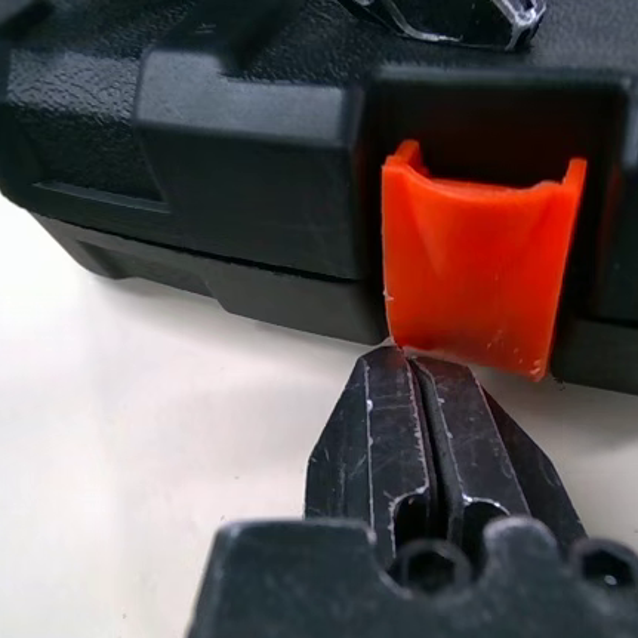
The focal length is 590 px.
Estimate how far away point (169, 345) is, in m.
0.14
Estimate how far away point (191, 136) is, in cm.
8.7
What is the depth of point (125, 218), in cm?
11.0
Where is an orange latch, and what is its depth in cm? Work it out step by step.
Position in the image: (475, 280)
Endpoints: (382, 233), (564, 270)
Apparent span = √((564 - 382)² + (270 - 233)²) = 186 px
Actual span ≈ 2.7 cm
Depth = focal length × actual span / apparent span = 590 × 2.7 / 186 = 8.6 cm
